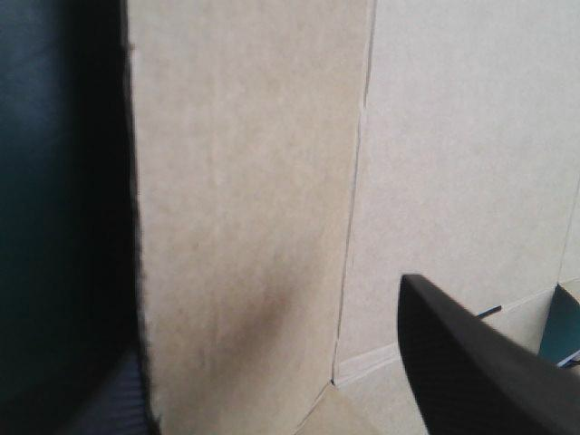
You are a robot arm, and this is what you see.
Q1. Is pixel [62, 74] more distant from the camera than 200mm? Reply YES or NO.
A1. NO.

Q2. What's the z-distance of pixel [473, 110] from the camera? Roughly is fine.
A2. Depth: 192mm.

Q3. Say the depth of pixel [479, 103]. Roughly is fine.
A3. Looks like 193mm.

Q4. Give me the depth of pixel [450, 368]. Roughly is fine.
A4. About 87mm from the camera.

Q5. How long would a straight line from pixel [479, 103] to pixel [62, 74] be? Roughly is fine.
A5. 162mm

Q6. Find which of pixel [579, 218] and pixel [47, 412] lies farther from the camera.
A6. It would be pixel [579, 218].

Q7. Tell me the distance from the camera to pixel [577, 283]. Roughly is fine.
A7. Maybe 298mm.

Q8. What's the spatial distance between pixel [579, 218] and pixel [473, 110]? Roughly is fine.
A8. It comes to 140mm.

